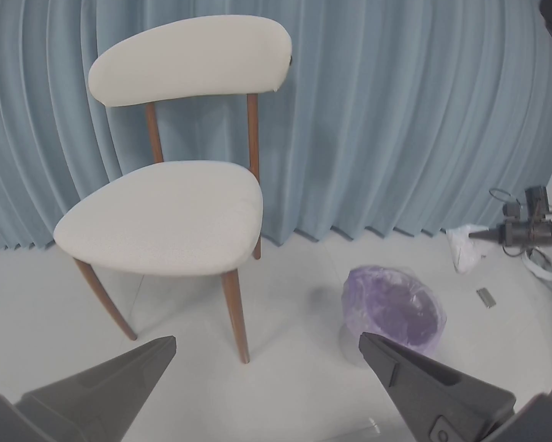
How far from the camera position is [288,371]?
472 millimetres

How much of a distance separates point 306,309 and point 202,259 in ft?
1.717

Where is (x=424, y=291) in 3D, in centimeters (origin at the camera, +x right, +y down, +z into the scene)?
(40.4, 17.9, 44.3)

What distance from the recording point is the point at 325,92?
0.580 m

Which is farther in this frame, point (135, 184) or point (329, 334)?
point (329, 334)

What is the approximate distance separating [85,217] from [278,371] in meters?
0.600

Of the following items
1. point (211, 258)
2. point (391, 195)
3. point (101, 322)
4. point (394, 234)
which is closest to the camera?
point (211, 258)

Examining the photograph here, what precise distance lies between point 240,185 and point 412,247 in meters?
1.014

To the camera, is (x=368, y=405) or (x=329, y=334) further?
(x=329, y=334)

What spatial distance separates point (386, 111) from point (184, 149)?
711mm

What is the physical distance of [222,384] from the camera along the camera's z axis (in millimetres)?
423

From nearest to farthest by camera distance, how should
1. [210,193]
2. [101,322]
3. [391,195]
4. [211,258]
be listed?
[211,258]
[210,193]
[101,322]
[391,195]

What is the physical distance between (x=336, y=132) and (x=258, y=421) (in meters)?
0.873

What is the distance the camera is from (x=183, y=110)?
0.540 m

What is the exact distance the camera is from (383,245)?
0.951m

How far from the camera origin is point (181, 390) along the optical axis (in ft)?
1.274

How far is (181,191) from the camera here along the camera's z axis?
1.151 feet

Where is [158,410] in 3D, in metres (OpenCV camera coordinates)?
(-0.307, 0.496, 0.330)

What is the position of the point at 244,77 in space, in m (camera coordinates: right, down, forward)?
(-0.064, -0.313, 0.380)

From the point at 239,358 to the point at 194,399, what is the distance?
0.573 ft

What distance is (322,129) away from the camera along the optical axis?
2.114 ft

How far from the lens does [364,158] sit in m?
0.740

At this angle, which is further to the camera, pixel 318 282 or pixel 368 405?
pixel 318 282
